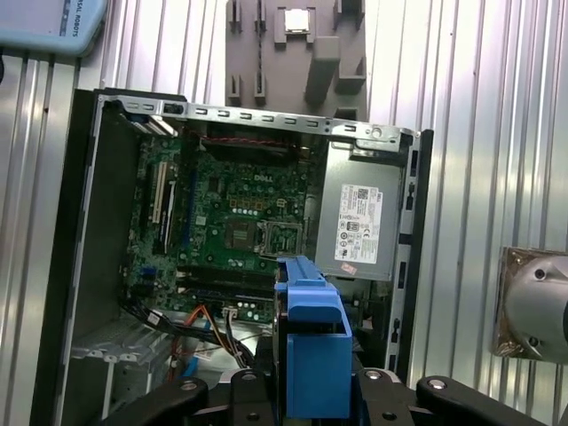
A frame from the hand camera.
1. At what distance from the camera does the spot at pixel (87,114) appear? I need it in centimetres. No need to be exact.
35
2. At what distance from the camera does the blue carrier at (311,356) appear? I need it in centimetres. No need to be exact.
11
3. At what distance from the camera does the spot at pixel (324,387) appear? I need it in centimetres. No need to be exact.
11
4. At what distance from the camera does the spot at pixel (459,240) appear? I need it in centimetres. No need to be exact.
52
5. At what distance from the camera does the spot at pixel (369,238) appear? I need it in centimetres. No need to be exact.
36
6. At what distance from the camera does the spot at pixel (203,193) appear? I need it in centimetres. No need to be exact.
50
7. So how far away from us is the spot at pixel (191,343) in this picture? I need it in centimetres. No need to be exact.
45
